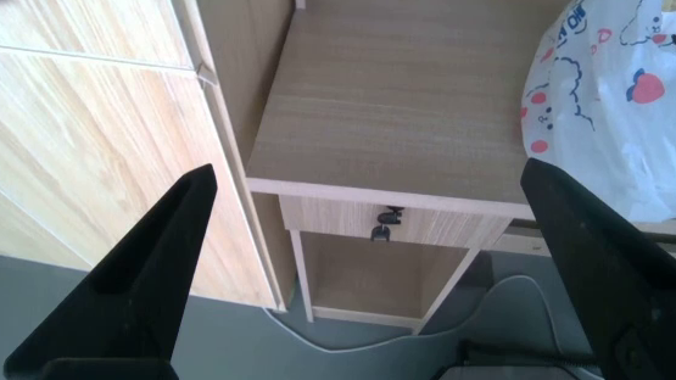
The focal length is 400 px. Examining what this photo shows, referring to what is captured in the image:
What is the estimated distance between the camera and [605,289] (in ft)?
0.305

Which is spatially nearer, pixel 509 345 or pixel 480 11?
pixel 480 11

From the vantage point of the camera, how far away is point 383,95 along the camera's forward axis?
0.536 m

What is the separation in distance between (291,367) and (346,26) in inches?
31.93

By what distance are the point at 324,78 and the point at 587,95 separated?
309 mm

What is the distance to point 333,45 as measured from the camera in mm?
591

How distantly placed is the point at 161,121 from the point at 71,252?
0.660 m

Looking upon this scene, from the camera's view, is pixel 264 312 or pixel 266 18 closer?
pixel 266 18

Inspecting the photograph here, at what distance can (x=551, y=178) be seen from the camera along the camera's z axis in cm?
11.9

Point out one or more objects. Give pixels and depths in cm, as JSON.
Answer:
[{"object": "key", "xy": [385, 221], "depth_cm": 48.8}, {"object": "bag", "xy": [604, 100], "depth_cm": 38.5}]

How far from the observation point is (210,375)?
99.9cm

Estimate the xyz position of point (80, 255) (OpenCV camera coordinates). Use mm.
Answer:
(-594, 151, 919)

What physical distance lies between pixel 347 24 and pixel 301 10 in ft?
0.263

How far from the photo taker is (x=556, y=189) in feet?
0.379

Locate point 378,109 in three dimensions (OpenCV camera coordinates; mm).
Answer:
(52, -103, 521)

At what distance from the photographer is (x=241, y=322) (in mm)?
1073

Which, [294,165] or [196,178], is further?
[294,165]

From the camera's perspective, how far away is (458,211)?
465 mm
